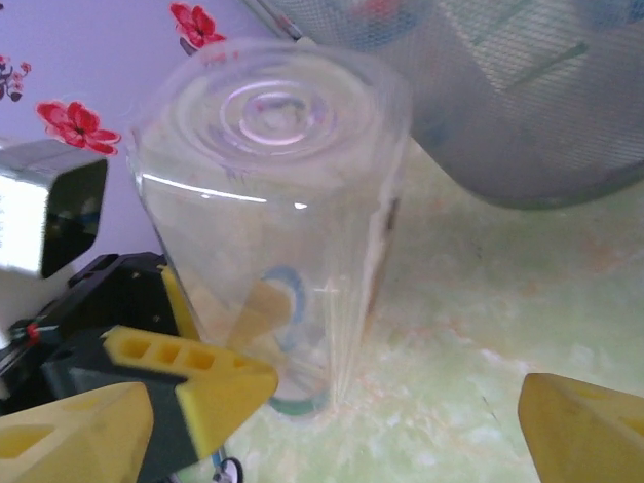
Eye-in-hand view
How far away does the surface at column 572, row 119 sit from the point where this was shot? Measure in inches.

8.9 inches

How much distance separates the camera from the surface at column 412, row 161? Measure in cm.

42.7 centimetres

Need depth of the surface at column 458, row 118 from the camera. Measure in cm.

23.9 centimetres

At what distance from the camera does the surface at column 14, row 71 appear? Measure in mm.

563 millimetres

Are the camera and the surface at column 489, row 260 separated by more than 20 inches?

no

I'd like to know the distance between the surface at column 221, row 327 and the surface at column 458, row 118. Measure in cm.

18.3 centimetres

